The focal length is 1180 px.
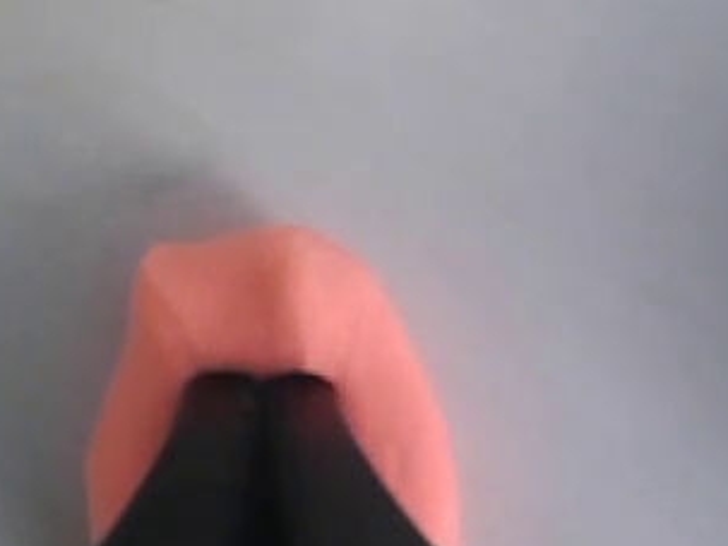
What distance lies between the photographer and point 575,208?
0.114 meters

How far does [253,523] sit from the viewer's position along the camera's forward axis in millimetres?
96

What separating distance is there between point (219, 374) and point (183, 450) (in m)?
0.019

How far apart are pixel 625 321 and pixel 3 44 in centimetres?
6.6

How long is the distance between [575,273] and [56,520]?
2.13 inches

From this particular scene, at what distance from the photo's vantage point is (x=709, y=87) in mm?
115

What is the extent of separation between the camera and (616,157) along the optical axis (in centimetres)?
11.4

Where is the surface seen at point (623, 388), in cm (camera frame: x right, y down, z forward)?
(2.4, 1.0, 11.4)

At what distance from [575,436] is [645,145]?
0.028m

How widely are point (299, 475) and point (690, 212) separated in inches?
1.78

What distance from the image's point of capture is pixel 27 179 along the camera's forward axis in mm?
114

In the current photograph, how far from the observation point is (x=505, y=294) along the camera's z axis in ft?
0.374

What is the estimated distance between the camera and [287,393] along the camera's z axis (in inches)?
4.45

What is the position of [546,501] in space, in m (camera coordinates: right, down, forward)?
(0.016, 0.021, 0.114)

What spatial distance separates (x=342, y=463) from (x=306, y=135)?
0.032m

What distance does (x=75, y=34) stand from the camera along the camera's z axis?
0.375 ft

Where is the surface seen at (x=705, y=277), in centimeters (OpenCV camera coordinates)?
(3.1, 0.0, 11.4)

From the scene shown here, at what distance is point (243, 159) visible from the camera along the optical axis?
0.114m
